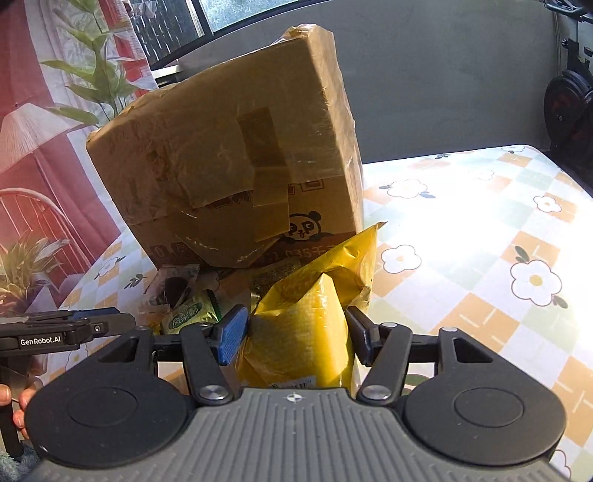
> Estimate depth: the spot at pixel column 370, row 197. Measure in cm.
Its depth is about 36.4 centimetres.
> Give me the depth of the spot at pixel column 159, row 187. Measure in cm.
The depth is 26.1 centimetres.
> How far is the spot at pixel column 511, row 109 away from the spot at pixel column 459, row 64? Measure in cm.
They're about 41.9 centimetres apart.
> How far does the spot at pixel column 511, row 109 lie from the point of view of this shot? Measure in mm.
It's roughly 1061 millimetres from the lens.
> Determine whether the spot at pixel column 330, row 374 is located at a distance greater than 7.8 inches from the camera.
no
